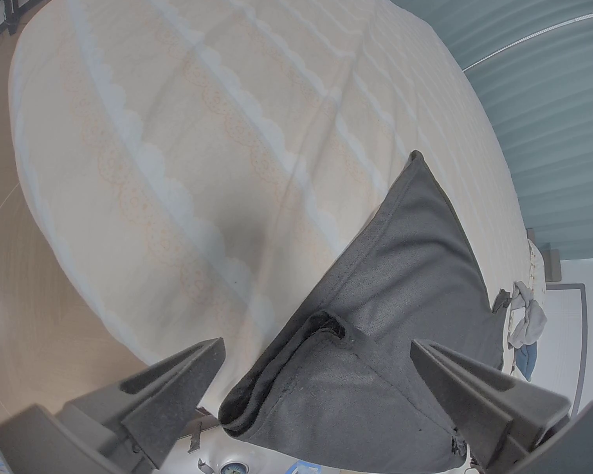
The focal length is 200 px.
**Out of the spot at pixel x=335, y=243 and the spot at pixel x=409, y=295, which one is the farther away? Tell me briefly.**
Looks like the spot at pixel x=409, y=295.

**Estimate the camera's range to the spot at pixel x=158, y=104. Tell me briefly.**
0.103 meters, roughly.

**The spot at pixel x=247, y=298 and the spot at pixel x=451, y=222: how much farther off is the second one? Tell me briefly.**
Around 0.112 meters deeper.

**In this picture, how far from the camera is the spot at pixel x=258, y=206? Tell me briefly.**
Approximately 0.126 meters.

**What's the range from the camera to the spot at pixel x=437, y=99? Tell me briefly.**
About 0.308 meters.

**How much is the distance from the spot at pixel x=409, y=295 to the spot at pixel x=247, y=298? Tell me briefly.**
Around 0.150 meters.

